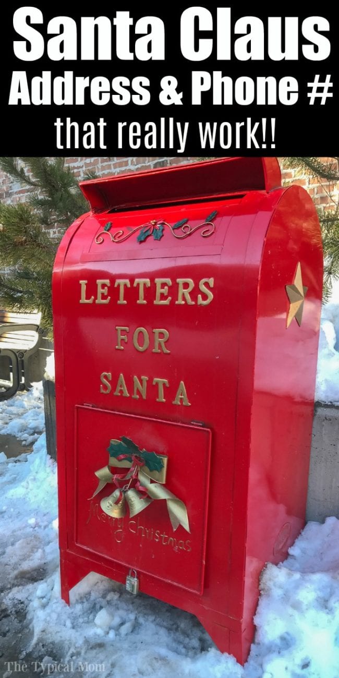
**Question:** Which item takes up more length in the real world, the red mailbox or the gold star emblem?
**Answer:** The red mailbox

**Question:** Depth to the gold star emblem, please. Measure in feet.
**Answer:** About 4.2 feet

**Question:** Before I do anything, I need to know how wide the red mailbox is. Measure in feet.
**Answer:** About 2.2 feet

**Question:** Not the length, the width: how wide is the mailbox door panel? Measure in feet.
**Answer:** About 1.3 feet

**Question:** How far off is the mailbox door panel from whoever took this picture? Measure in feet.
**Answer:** About 4.3 feet

